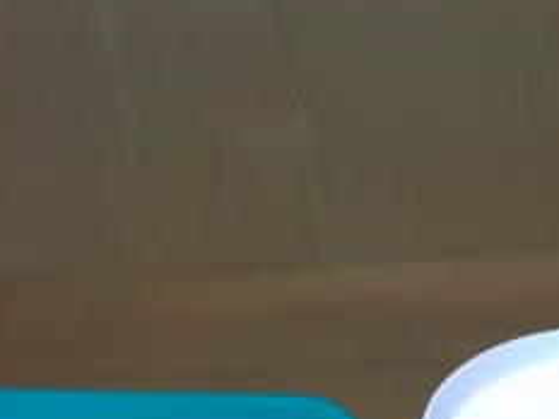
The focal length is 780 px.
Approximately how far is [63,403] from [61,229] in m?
0.254

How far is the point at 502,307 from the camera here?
1.746 ft

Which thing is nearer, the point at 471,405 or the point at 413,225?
the point at 471,405

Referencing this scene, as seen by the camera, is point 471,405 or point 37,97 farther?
point 37,97

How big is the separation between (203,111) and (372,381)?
275mm

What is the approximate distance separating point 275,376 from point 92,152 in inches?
11.05

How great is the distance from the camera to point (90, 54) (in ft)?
2.157

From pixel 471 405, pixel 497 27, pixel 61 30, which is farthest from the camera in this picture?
pixel 61 30

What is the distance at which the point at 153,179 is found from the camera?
680mm

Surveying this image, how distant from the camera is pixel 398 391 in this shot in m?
0.458

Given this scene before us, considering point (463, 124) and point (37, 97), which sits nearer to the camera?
point (463, 124)

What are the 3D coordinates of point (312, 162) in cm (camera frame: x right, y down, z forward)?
(2.8, -3.7, 63.5)

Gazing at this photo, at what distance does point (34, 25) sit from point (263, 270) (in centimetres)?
25.6

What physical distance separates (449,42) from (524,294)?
19.2 centimetres

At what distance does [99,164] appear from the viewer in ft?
2.261

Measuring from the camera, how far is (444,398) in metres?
0.381

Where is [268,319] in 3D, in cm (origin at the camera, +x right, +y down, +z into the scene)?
(-0.6, 8.1, 58.0)

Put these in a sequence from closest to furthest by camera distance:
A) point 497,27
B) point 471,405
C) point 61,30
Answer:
point 471,405 < point 497,27 < point 61,30

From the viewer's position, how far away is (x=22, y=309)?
0.679 m

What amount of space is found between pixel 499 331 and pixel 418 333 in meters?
0.055

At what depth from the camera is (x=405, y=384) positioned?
46.2 centimetres

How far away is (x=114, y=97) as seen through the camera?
665 mm

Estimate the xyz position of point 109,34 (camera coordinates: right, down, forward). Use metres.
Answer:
(-0.124, -0.131, 0.647)
